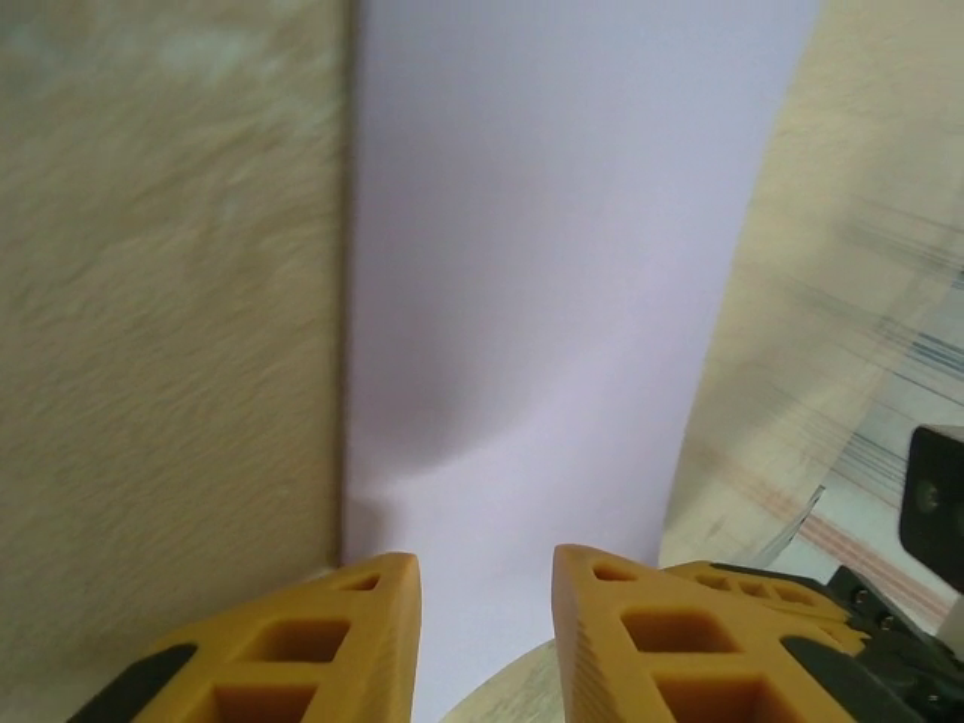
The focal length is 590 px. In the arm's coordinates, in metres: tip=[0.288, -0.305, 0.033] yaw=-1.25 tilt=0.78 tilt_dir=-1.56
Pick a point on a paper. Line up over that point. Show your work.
Paper: at (558, 151)
Going straight down, the gripper lands at: (415, 508)
Gap right in the picture ≈ 0.027 m
Gap up in the picture ≈ 0.057 m
Picture right, in the arm's axes = (cos(yaw), sin(yaw)) = (cos(-1.25), sin(-1.25)) = (0.315, -0.949)
Picture up, in the arm's axes = (-sin(yaw), cos(yaw)) = (0.949, 0.315)
Move = gap right × picture right + gap up × picture up = 0.027 × (0.315, -0.949) + 0.057 × (0.949, 0.315) = (0.063, -0.008) m
Target = tip + move = (0.288, -0.305) + (0.063, -0.008) = (0.351, -0.313) m
Distance to move = √(0.063² + (-0.008)²) = 0.064 m
Already lined up (within 0.02 m)? 0.064 ≥ 0.02, so no
